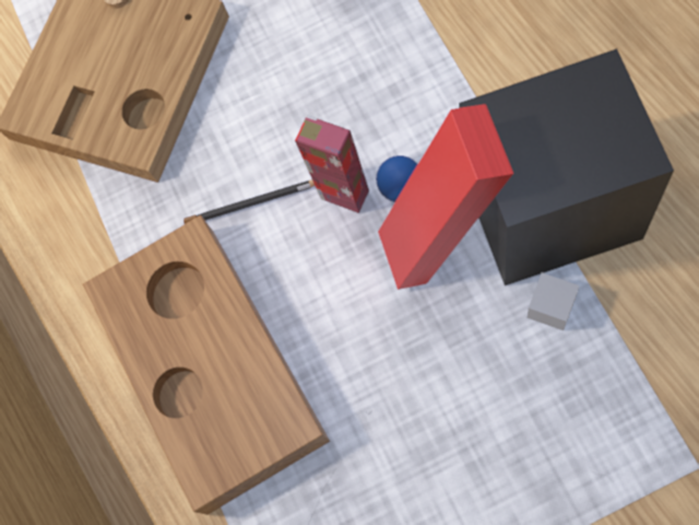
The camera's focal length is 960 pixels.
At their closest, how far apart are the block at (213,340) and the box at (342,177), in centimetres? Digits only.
8
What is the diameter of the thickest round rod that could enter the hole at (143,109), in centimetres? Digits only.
3
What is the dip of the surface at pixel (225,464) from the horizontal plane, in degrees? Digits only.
0
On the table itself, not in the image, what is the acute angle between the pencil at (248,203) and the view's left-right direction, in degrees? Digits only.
15
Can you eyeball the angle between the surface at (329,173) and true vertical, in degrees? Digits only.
0
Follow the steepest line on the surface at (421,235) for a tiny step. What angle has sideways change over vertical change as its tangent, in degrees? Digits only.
23
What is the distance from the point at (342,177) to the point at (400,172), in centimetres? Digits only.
5
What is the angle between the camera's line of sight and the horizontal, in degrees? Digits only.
70
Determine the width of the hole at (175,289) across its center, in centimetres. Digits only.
4
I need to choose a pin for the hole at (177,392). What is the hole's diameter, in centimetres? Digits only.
4
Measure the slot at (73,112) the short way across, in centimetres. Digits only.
2
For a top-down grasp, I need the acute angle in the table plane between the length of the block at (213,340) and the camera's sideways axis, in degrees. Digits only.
60
